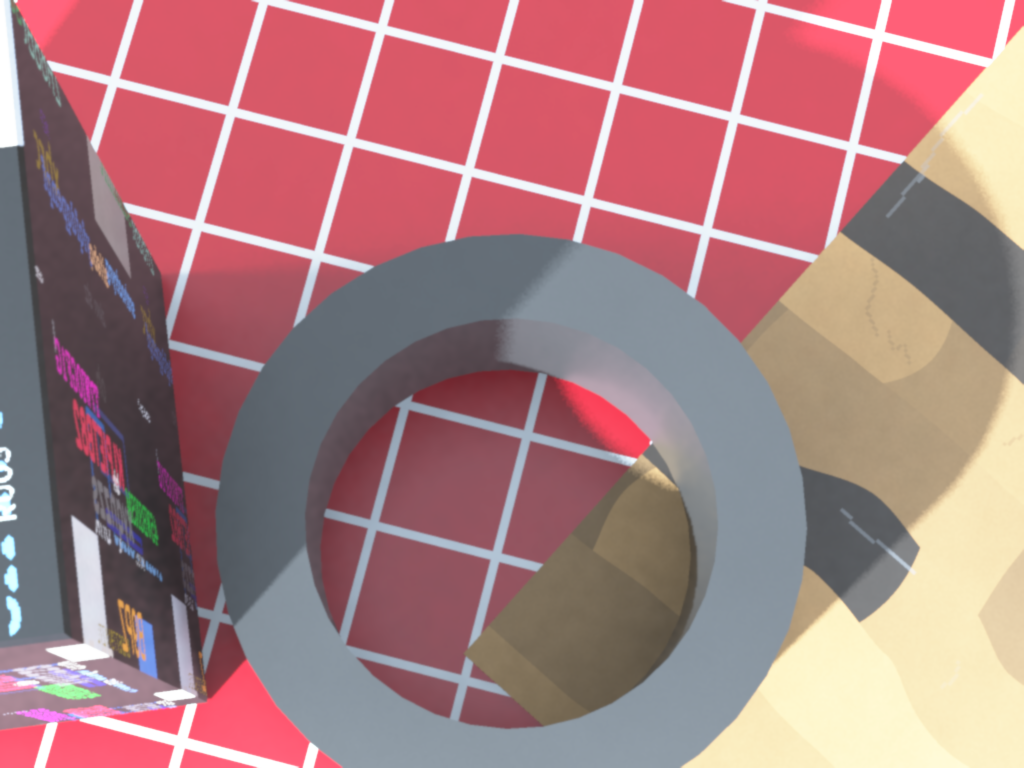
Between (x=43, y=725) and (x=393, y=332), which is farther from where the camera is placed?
(x=43, y=725)

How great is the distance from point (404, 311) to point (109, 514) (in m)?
0.092

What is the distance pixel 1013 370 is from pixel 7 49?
24.1cm

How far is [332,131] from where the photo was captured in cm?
46.8

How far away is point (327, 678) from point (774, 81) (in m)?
0.167

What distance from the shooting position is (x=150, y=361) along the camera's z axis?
1.374 feet

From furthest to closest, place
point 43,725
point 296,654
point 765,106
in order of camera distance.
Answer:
point 765,106 → point 43,725 → point 296,654

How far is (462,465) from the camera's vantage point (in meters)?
0.455

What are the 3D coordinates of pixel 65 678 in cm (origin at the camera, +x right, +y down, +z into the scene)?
(-7.0, 4.6, 34.3)

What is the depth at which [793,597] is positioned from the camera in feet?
1.321

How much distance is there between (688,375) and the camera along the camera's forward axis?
0.410 m

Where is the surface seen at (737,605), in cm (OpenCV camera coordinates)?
(4.1, 4.1, 40.2)

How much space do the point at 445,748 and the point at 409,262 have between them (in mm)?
90

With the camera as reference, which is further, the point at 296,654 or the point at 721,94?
the point at 721,94

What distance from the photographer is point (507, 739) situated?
0.396 meters

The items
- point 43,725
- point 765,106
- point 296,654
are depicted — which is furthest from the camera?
point 765,106

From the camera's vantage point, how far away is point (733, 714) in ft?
1.306

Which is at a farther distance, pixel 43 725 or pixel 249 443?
pixel 43 725

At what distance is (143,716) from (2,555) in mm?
163

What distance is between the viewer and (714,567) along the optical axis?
0.403 metres

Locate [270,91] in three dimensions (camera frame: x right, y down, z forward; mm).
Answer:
(-52, -62, 469)

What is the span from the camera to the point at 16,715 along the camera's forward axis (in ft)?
1.334

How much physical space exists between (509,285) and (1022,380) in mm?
119
